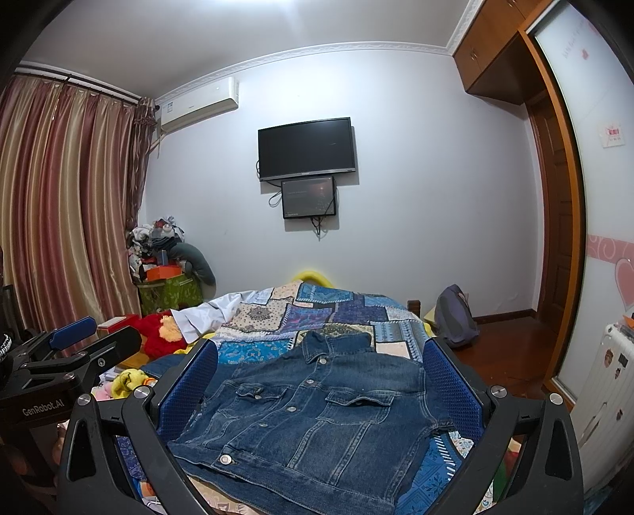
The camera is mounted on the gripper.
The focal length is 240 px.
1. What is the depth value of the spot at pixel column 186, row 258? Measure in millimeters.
1828 millimeters
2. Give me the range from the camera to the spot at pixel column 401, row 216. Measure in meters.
1.766 meters
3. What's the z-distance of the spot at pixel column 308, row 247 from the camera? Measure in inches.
75.6 inches
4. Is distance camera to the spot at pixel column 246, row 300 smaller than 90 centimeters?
no
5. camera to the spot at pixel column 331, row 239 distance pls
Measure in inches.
74.1 inches
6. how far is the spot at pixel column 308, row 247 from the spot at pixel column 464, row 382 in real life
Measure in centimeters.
186.4 centimeters
